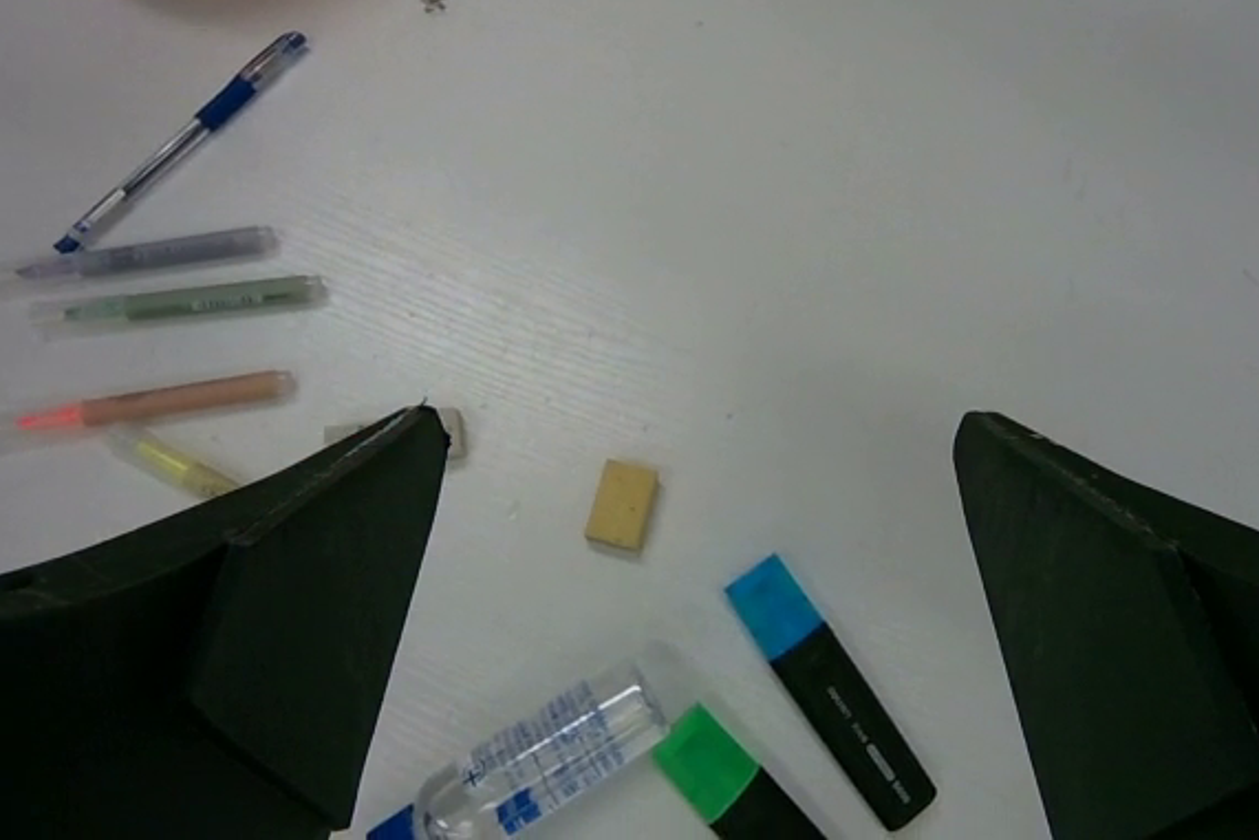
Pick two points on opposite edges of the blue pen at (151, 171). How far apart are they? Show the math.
Real span ≈ 14.9 cm
Edge pixels: (64, 253), (302, 33)
Span in the image = √((302 − 64)² + (253 − 33)²) = 324 px
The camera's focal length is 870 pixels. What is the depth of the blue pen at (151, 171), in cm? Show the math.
Depth = focal length × real span ÷ span in the image = 870 × 14.9 ÷ 324 = 40.0 cm
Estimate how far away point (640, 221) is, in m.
0.408
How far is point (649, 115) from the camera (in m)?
0.431
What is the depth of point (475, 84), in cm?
43.2
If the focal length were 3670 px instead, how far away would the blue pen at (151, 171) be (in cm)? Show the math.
Depth = focal length × real span ÷ span in the image = 3670 × 14.9 ÷ 324 = 168.8 cm
